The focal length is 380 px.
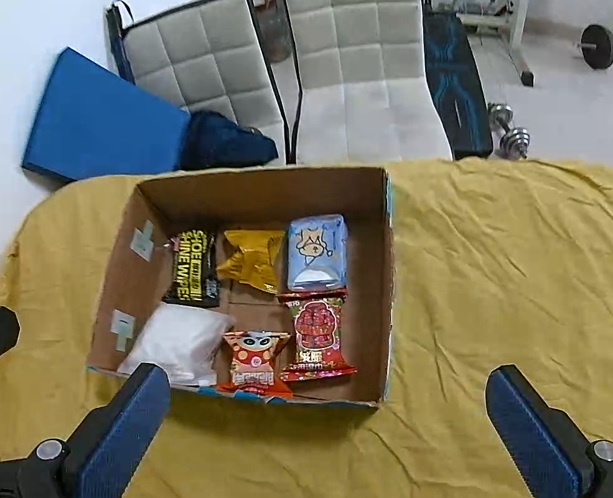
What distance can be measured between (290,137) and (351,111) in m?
0.189

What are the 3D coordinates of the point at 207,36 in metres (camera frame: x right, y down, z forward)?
(-0.252, -0.531, 0.833)

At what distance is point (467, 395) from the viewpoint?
0.376 metres

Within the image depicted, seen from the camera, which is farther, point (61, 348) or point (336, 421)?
point (61, 348)

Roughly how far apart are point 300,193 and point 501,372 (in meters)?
0.375

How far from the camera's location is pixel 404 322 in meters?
0.430

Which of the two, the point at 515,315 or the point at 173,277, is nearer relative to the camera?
the point at 515,315

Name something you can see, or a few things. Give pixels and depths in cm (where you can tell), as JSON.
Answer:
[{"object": "light blue pack", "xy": [317, 253], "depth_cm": 44.4}, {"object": "red snack bag", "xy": [317, 337], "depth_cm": 40.2}, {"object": "orange snack bag", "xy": [255, 361], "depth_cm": 38.5}, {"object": "white bag", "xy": [180, 343], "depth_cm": 39.3}, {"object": "yellow-covered table", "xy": [516, 284], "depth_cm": 42.3}, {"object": "cardboard box", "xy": [386, 284]}]

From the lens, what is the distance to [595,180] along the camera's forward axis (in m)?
0.464

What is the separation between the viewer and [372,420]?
0.381 m

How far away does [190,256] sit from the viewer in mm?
484

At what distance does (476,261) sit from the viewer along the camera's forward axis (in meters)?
0.447

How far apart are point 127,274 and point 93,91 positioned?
1.685 ft

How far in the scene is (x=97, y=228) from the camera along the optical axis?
1.873ft

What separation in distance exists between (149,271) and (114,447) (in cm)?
44.2

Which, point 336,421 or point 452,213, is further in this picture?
point 452,213

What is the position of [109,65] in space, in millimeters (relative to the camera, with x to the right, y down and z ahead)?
(-514, -475, 817)

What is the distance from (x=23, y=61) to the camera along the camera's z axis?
55.0cm
